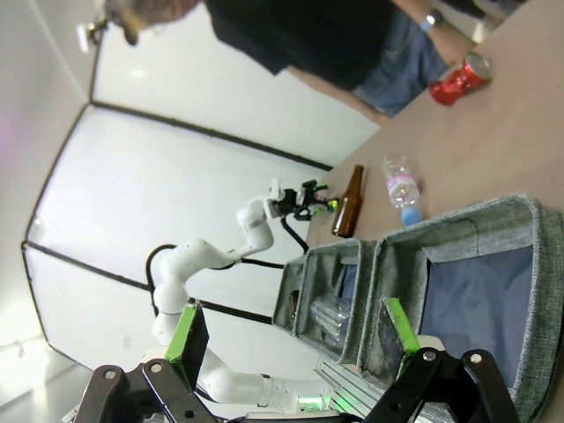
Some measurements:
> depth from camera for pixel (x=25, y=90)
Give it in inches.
55.3
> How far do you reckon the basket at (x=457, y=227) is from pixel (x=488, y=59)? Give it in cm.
29.6
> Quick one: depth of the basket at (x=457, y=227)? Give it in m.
0.362
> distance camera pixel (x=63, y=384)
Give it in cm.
212.5
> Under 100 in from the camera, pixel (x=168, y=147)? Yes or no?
Yes.
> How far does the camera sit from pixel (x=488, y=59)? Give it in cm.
40.1
